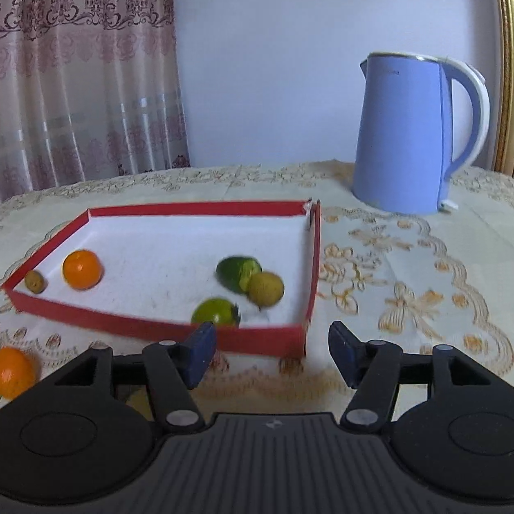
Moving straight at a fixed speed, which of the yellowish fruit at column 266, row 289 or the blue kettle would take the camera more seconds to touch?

the blue kettle

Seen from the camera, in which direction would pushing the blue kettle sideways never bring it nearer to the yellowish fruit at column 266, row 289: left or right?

right

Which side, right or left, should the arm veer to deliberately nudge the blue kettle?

right

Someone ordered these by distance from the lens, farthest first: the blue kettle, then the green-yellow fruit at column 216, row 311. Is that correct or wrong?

correct

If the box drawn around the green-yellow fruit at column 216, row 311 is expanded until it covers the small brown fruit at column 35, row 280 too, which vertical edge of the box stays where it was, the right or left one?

right

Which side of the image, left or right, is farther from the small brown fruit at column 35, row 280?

right

